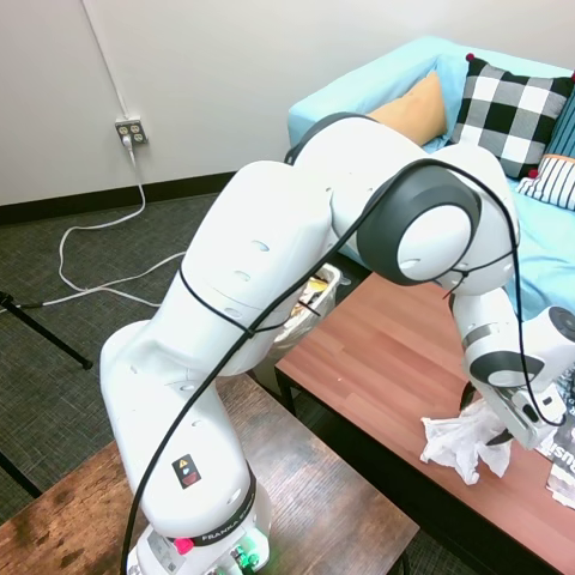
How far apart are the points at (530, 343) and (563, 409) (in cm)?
17.8
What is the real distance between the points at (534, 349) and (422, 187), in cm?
42.4
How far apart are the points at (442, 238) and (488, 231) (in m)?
0.126
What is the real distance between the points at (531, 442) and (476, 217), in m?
0.563
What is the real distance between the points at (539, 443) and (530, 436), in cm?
1.8
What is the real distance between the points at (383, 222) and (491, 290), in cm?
23.2
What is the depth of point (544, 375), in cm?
72.5
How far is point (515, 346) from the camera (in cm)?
68.0
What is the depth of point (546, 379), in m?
0.736
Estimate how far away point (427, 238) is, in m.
0.358
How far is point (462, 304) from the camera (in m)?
0.751
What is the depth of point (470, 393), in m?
0.923
